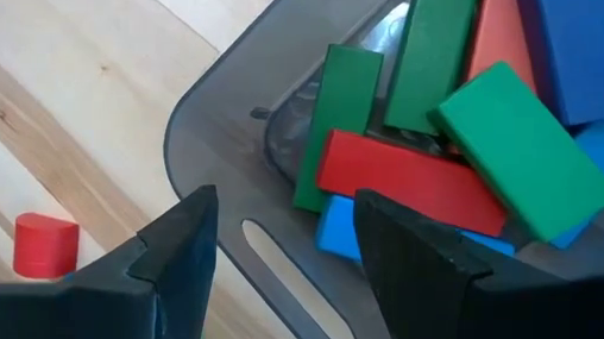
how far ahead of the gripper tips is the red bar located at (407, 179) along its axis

4.1 centimetres

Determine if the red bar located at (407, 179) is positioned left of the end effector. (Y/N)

N

